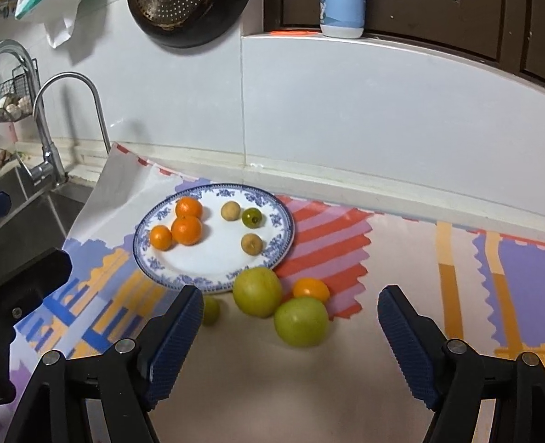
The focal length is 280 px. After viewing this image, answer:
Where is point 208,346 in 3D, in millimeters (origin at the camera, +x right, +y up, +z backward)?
(-63, -120, -250)

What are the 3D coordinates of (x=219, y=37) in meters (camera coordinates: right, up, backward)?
(-0.079, 0.257, -0.334)

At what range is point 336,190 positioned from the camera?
0.402m

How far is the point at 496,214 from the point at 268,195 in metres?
0.358

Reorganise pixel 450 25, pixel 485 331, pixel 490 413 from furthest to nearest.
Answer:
pixel 450 25 → pixel 485 331 → pixel 490 413

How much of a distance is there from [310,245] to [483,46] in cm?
38.5

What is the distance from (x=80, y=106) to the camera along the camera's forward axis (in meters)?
0.511

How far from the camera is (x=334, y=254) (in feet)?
1.139

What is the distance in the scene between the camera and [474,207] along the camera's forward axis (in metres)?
0.340

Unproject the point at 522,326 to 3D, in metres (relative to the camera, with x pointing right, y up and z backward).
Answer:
(0.298, -0.132, -0.224)

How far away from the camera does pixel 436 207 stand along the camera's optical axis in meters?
0.357

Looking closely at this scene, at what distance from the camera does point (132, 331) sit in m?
0.256

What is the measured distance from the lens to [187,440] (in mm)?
173

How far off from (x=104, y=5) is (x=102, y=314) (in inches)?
20.54

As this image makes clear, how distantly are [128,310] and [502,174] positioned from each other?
1.681ft

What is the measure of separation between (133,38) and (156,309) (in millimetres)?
432

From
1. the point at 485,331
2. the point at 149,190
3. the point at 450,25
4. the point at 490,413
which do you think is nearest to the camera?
the point at 490,413

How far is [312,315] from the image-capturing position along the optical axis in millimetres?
229

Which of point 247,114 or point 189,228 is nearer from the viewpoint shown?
point 189,228

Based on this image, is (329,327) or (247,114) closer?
(329,327)

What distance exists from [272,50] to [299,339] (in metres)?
0.341

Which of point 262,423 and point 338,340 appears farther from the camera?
point 338,340

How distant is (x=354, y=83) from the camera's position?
316 millimetres
